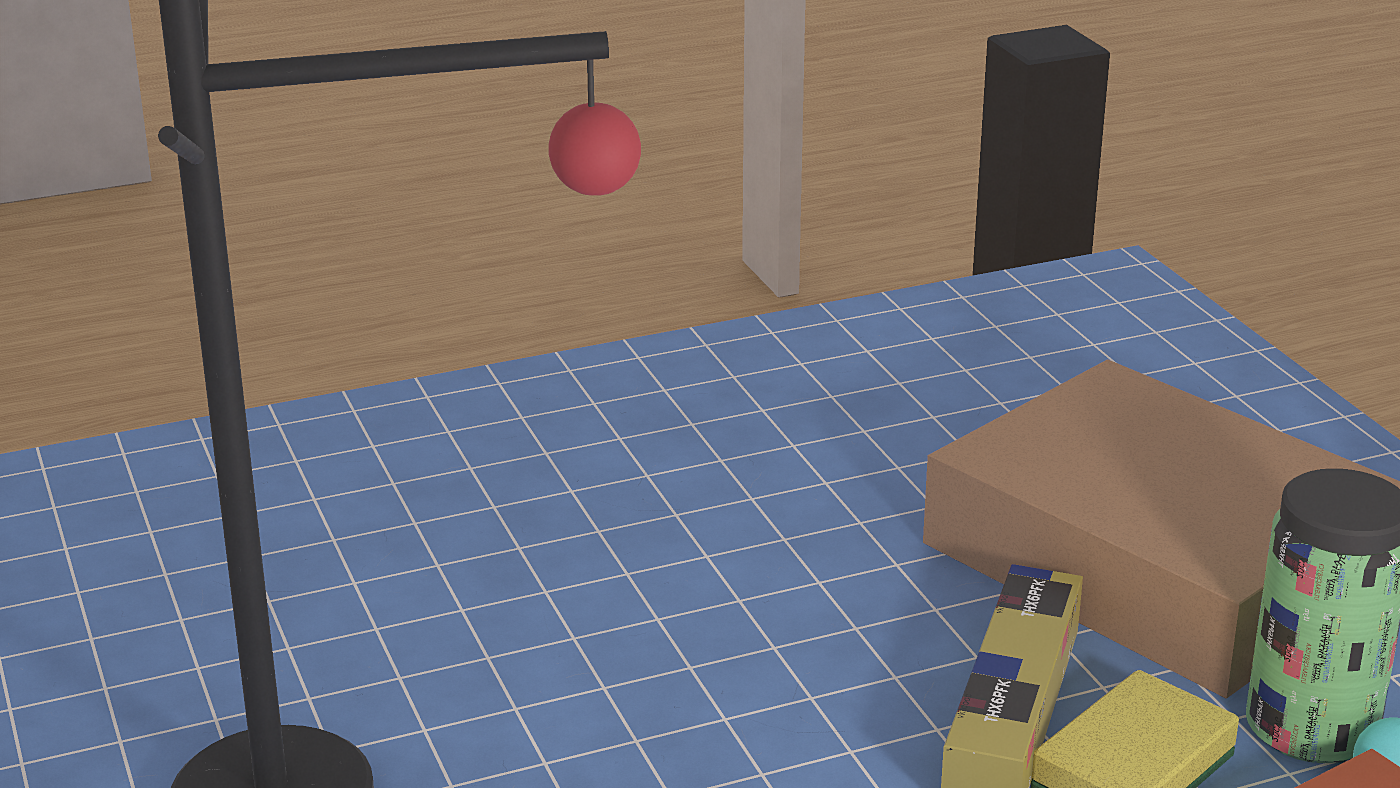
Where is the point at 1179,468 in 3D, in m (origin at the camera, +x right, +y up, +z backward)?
(0.291, -0.045, -1.368)

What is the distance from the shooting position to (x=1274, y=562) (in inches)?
46.78

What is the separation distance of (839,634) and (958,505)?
0.384 feet

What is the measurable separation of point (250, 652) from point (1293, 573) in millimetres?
537

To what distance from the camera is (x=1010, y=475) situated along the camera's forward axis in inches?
53.59

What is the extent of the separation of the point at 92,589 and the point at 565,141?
51.9 centimetres

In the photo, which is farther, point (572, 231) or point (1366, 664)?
point (572, 231)

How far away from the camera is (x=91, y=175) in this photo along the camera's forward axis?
3.870 metres

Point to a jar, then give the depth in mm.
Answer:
(1327, 615), 1171 mm

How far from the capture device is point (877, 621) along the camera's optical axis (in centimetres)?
134.0

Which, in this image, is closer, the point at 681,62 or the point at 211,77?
the point at 211,77

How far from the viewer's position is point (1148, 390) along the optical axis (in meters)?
1.454

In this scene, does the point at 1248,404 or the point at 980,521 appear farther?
the point at 1248,404

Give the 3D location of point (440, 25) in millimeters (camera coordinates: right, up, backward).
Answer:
(-531, 754, -4620)

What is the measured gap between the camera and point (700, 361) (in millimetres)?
1629

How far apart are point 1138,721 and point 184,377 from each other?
231.5 cm

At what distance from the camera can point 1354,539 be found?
114.9 centimetres

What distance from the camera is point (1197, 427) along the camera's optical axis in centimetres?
141.2
